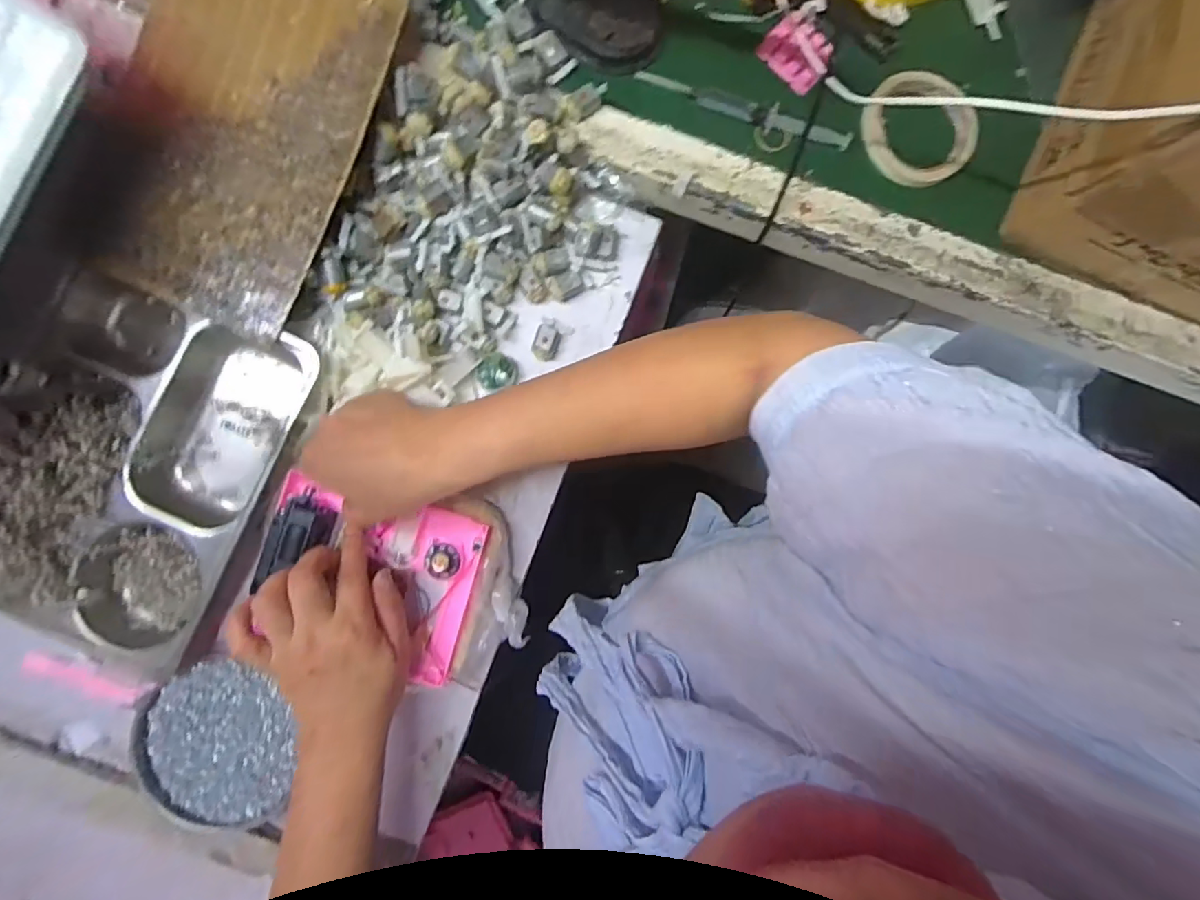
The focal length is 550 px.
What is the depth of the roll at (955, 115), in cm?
48.5
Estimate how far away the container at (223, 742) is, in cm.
44.9
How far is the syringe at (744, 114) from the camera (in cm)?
47.9
